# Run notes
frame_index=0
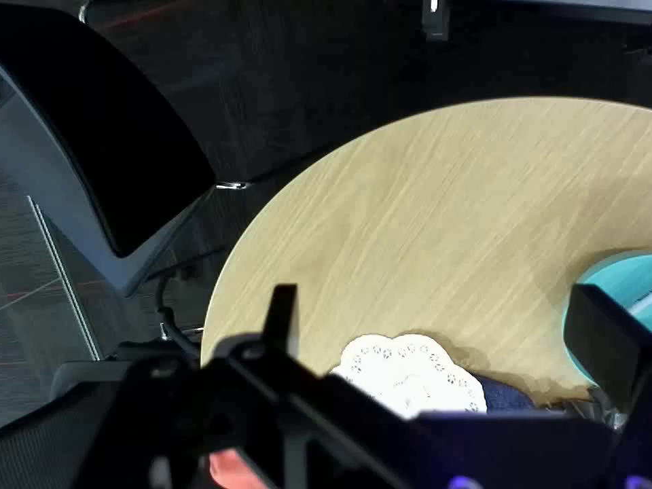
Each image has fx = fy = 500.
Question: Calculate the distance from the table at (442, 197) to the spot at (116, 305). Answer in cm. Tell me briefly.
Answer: 142.6 cm

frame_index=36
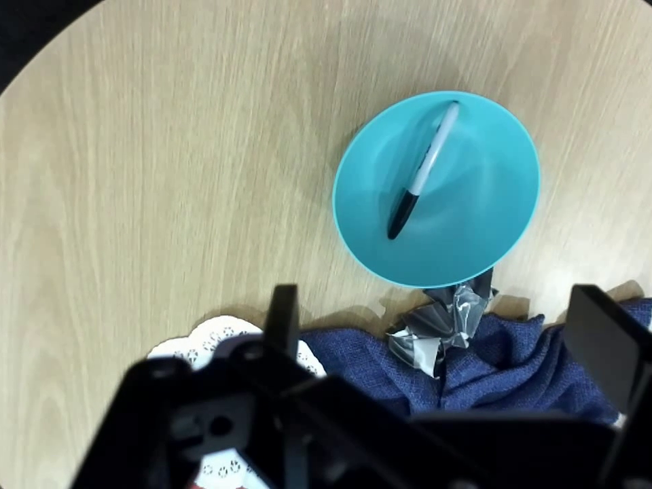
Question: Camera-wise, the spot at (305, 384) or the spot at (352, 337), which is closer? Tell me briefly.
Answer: the spot at (305, 384)

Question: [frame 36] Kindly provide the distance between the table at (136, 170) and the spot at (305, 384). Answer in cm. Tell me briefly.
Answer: Approximately 39.4 cm.

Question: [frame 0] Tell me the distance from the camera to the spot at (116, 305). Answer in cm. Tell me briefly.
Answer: Maybe 170.2 cm.

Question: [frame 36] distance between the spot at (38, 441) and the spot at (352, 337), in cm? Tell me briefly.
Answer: Best guess: 37.8 cm.

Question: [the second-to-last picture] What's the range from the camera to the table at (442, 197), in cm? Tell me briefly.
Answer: The table at (442, 197) sits about 58.4 cm away.

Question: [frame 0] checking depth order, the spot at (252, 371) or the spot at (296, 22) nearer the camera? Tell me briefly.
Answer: the spot at (252, 371)

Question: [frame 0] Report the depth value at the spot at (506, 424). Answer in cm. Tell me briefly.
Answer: Looks like 9.4 cm.

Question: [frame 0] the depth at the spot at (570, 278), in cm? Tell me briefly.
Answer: I'd estimate 57.2 cm.

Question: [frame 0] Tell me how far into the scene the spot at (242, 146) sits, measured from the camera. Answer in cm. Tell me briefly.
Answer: The spot at (242, 146) sits about 143.6 cm away.

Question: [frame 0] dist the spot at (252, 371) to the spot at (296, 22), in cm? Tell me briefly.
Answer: 132.0 cm

